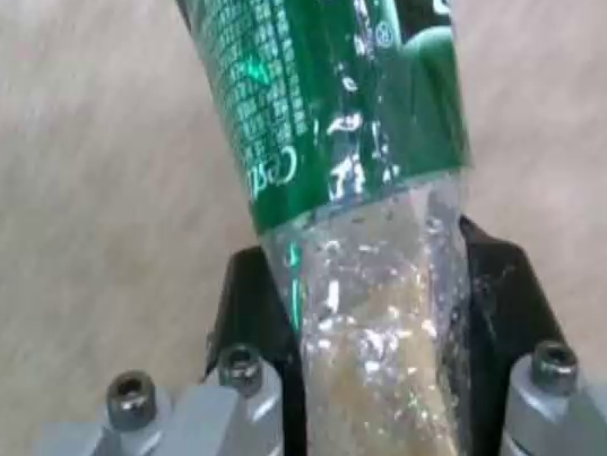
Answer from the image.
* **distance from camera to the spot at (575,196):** 30.5 centimeters.
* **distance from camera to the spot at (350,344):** 10.1 centimeters.
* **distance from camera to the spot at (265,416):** 9.0 centimeters.
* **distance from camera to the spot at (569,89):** 32.3 centimeters.
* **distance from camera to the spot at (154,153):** 25.1 centimeters.
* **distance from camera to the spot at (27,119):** 24.1 centimeters.
